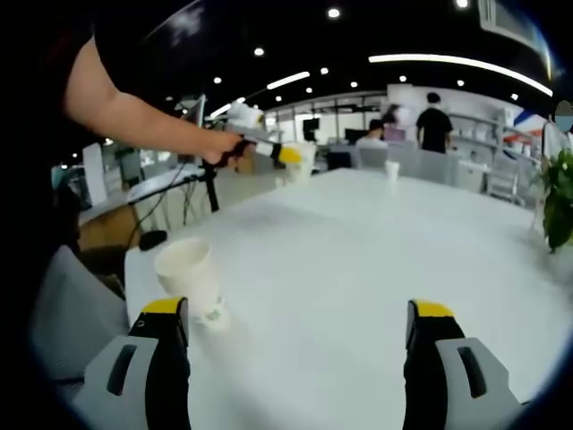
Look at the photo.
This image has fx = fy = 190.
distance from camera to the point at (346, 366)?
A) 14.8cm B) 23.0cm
A
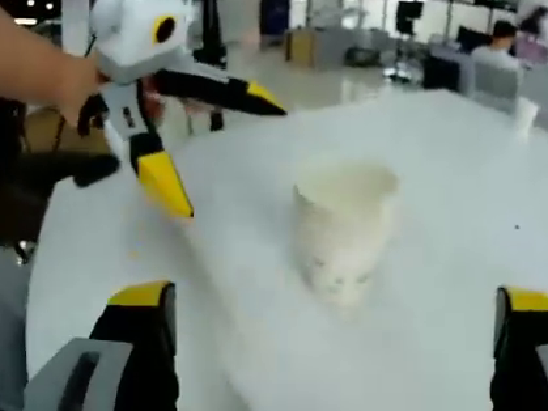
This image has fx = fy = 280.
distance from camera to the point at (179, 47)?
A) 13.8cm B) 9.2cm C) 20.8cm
C
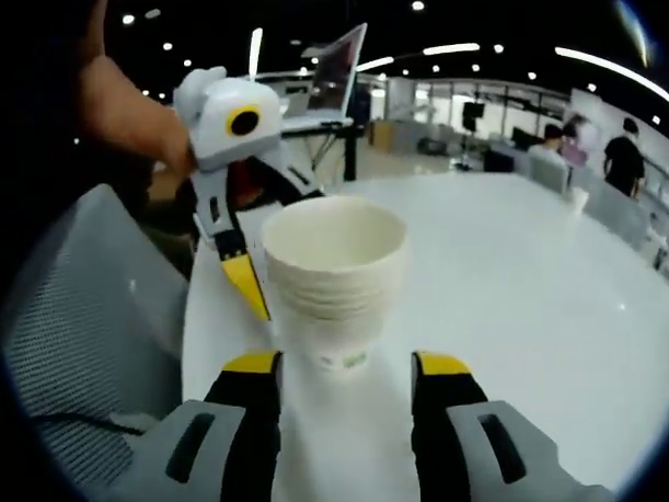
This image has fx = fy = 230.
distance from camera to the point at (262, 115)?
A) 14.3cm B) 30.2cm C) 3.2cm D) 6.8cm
A
